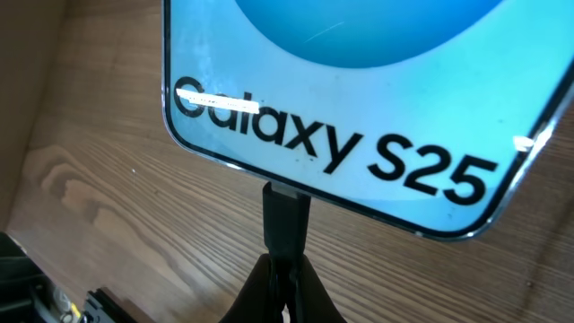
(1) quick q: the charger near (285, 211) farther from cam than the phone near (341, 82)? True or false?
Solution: True
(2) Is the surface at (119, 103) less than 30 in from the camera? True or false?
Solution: True
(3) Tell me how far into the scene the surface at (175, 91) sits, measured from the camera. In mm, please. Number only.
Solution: 65
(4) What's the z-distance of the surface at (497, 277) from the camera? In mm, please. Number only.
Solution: 228
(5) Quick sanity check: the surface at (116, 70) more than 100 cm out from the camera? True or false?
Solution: False
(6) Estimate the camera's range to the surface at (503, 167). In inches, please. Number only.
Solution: 1.7
